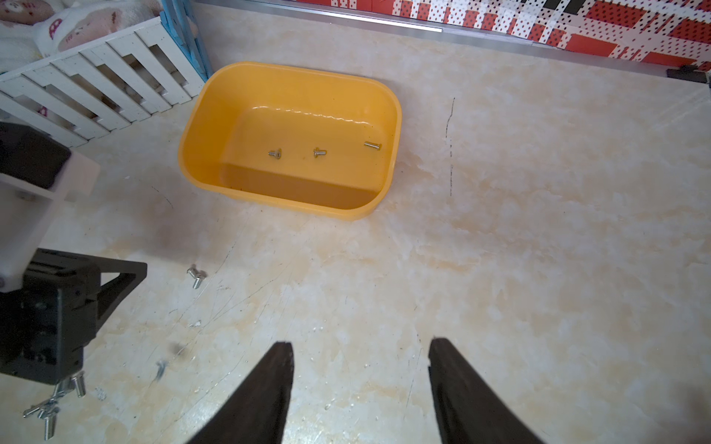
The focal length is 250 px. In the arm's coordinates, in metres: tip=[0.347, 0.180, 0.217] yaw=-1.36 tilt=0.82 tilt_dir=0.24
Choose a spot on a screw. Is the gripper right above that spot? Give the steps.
Screw: pixel (198, 275)
Spot straight below the gripper: (363, 332)
Gap right in the picture ≈ -0.204 m
Gap up in the picture ≈ 0.059 m
Picture right, in the arm's axes = (cos(yaw), sin(yaw)) = (cos(-1.36), sin(-1.36)) = (0.209, -0.978)
Picture up, in the arm's axes = (-sin(yaw), cos(yaw)) = (0.978, 0.209)
Move = gap right * picture right + gap up * picture up = -0.204 * (0.209, -0.978) + 0.059 * (0.978, 0.209) = (0.015, 0.212) m
Target = tip + move = (0.347, 0.180) + (0.015, 0.212) = (0.362, 0.392) m
Length of the move = sqrt(0.015^2 + 0.212^2) = 0.213 m
Lined up (within 0.02 m)? 0.213 >= 0.02, so no
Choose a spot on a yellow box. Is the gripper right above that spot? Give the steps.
Yellow box: pixel (265, 108)
Spot straight below the gripper: (363, 332)
Gap right in the picture ≈ -0.144 m
Gap up in the picture ≈ 0.282 m
Picture right, in the arm's axes = (cos(yaw), sin(yaw)) = (cos(-1.36), sin(-1.36)) = (0.209, -0.978)
Picture up, in the arm's axes = (-sin(yaw), cos(yaw)) = (0.978, 0.209)
Move = gap right * picture right + gap up * picture up = -0.144 * (0.209, -0.978) + 0.282 * (0.978, 0.209) = (0.246, 0.200) m
Target = tip + move = (0.347, 0.180) + (0.246, 0.200) = (0.593, 0.380) m
Length of the move = sqrt(0.246^2 + 0.200^2) = 0.317 m
Lined up (within 0.02 m)? 0.317 >= 0.02, so no
